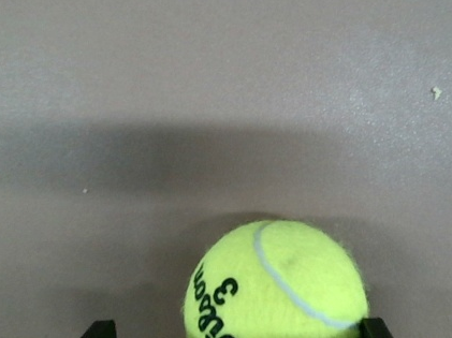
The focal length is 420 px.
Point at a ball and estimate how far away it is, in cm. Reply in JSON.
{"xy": [275, 309], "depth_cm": 13.3}
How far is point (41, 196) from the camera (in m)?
0.18
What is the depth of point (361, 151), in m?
0.17
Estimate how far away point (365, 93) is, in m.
0.17
